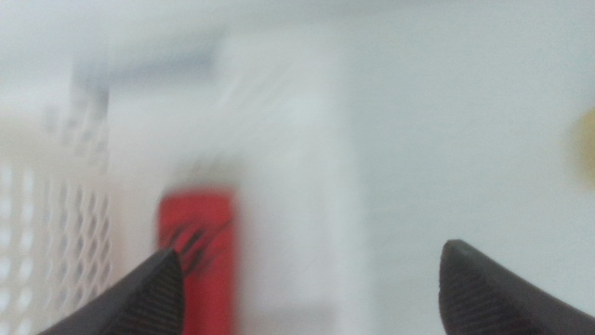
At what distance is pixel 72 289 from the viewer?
0.260 m

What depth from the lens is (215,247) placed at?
0.900 feet

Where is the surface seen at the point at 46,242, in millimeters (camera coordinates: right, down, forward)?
(-142, 42, 240)

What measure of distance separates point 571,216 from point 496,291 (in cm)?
27.8

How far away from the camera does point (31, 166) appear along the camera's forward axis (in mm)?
233

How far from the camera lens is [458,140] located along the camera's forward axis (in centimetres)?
33.4

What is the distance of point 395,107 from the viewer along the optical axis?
0.344 m

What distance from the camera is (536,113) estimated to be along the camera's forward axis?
1.097ft

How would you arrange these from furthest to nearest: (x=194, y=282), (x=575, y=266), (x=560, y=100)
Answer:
(x=560, y=100) > (x=575, y=266) > (x=194, y=282)

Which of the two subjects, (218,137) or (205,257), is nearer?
(205,257)

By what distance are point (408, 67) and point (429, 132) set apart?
0.058m

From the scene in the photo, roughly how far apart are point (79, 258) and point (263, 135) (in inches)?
6.14

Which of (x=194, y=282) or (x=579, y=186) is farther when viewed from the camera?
(x=579, y=186)

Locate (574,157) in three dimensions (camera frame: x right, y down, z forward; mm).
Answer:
(212, -8, 324)

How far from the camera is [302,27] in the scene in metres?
0.364

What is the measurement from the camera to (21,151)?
0.226m

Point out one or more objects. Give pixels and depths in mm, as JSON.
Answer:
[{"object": "red soda can", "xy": [198, 251], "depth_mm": 273}]

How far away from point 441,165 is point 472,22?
126 mm
